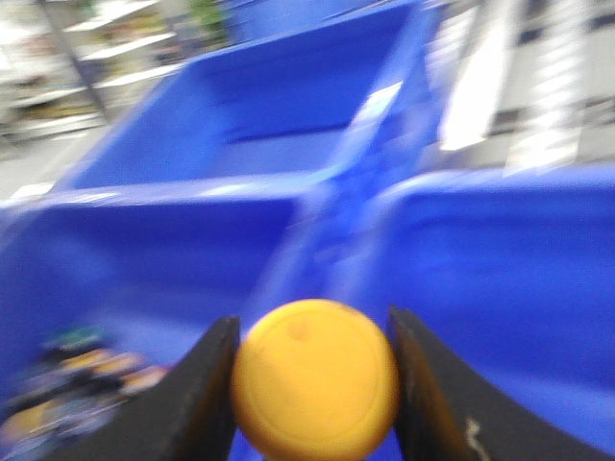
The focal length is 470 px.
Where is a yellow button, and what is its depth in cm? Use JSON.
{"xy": [314, 386], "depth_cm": 9.4}
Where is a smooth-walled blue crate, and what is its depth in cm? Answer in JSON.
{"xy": [498, 258], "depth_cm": 33.1}
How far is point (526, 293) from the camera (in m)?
0.34
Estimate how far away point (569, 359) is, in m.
0.36
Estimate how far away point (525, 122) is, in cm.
58.8
